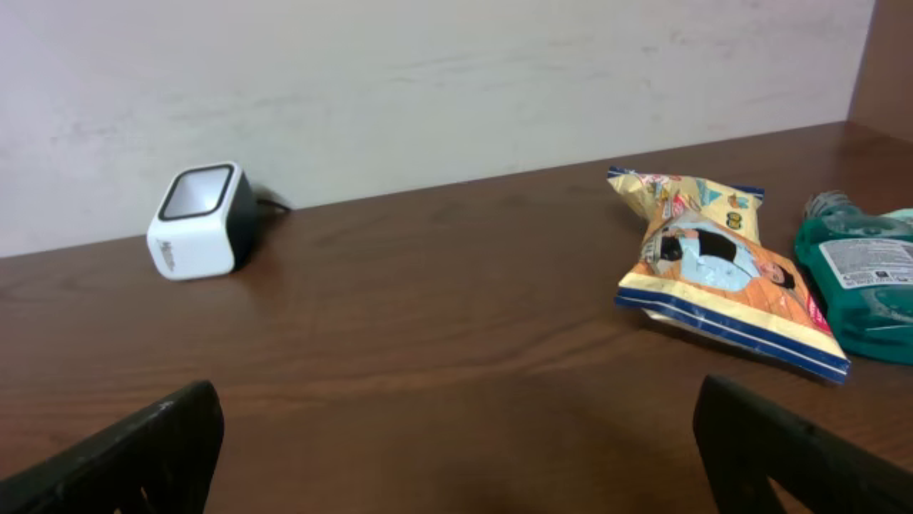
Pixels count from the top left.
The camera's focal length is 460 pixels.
required lateral move for the snack bag near (x=728, y=204): right
camera-to-blue mouthwash bottle distance (millimetres): 332
the blue mouthwash bottle side relative to gripper (left/right): right
